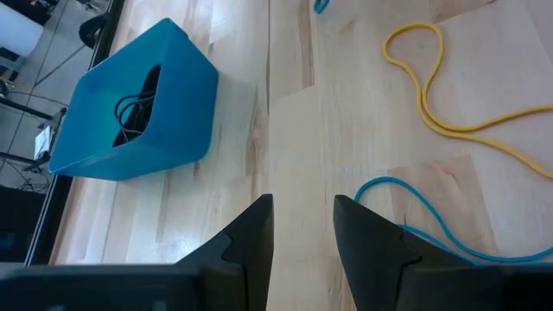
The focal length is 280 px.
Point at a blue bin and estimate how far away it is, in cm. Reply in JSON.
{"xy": [171, 143], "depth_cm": 23.2}
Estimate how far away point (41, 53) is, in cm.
410.3
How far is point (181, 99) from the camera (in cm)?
24.1
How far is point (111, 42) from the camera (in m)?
0.51
